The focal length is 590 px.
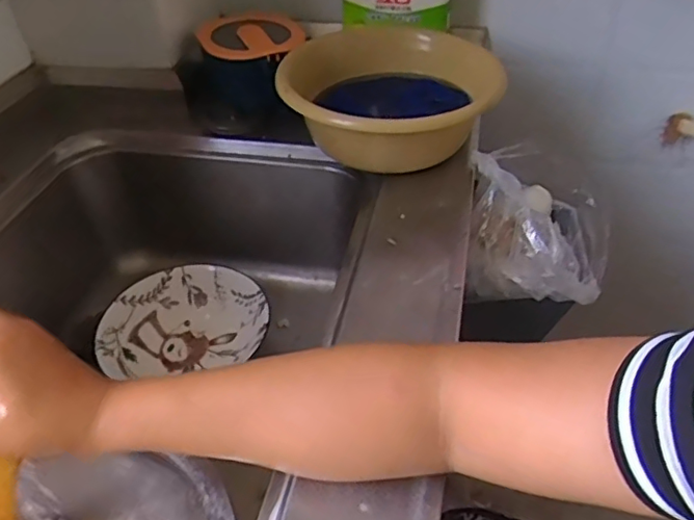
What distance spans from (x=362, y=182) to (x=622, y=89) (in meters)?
0.443

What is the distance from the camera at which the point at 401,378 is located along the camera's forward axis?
1.162 ft

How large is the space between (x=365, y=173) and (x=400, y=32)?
7.90 inches

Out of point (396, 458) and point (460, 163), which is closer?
point (396, 458)

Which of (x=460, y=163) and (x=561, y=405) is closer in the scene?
(x=561, y=405)

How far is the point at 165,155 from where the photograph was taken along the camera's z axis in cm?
72.4

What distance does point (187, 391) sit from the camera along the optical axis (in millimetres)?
376

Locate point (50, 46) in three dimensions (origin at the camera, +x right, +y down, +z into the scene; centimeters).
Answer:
(-38.4, -27.7, 76.6)

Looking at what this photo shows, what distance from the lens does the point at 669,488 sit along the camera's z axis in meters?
0.265

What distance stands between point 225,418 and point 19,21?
2.128 feet

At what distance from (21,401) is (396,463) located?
0.230 metres

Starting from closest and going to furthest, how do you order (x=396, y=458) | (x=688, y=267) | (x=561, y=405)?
1. (x=561, y=405)
2. (x=396, y=458)
3. (x=688, y=267)

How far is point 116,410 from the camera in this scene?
0.377 m

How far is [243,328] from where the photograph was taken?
0.729 m

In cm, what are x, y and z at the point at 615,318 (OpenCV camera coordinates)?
(48.8, 10.7, 107.5)

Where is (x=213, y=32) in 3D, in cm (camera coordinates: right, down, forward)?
(-17.0, -28.9, 75.2)

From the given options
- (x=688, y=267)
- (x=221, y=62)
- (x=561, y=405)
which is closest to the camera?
(x=561, y=405)

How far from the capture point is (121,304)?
2.359 ft

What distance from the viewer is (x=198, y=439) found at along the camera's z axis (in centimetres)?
37.6

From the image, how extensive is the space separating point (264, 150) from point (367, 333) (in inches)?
12.20

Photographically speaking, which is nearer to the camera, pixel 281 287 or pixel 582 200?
pixel 582 200

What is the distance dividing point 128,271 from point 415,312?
47.2cm

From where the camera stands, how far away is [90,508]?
53.4 cm
